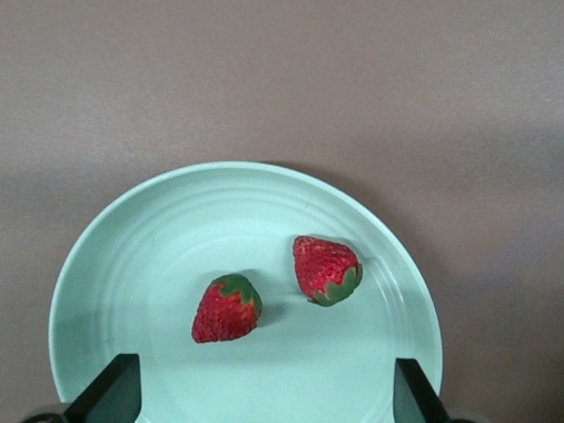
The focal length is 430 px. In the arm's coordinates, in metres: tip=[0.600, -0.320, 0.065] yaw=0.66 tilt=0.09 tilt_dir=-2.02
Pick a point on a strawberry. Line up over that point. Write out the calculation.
Strawberry: at (230, 305)
Where the gripper would land: (286, 318)
Offset right in the picture ≈ -0.023 m
Offset up in the picture ≈ 0.016 m
Picture right, in the arm's axes = (cos(yaw), sin(yaw)) = (cos(0.66), sin(0.66)) = (0.790, 0.613)
Picture up, in the arm's axes = (-sin(yaw), cos(yaw)) = (-0.613, 0.790)
Move = offset right × picture right + offset up × picture up = -0.023 × (0.790, 0.613) + 0.016 × (-0.613, 0.790) = (-0.028, -0.001) m
Goal = tip + move = (0.600, -0.320) + (-0.028, -0.001) = (0.572, -0.321) m
Distance to move = √((-0.028)² + (-0.001)²) = 0.028 m
Lined up before the move (within 0.02 m)? 0.028 ≥ 0.02, so no
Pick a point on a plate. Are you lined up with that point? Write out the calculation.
Plate: at (285, 402)
Where the gripper would land: (286, 318)
Offset right in the picture ≈ -0.001 m
Offset up in the picture ≈ -0.049 m
Picture right, in the arm's axes = (cos(yaw), sin(yaw)) = (cos(0.66), sin(0.66)) = (0.790, 0.613)
Picture up, in the arm's axes = (-sin(yaw), cos(yaw)) = (-0.613, 0.790)
Move = offset right × picture right + offset up × picture up = -0.001 × (0.790, 0.613) + (-0.049) × (-0.613, 0.790) = (0.029, -0.039) m
Goal = tip + move = (0.600, -0.320) + (0.029, -0.039) = (0.629, -0.359) m
Distance to move = √(0.029² + (-0.039)²) = 0.049 m
Lined up (within 0.02 m)? 0.049 ≥ 0.02, so no
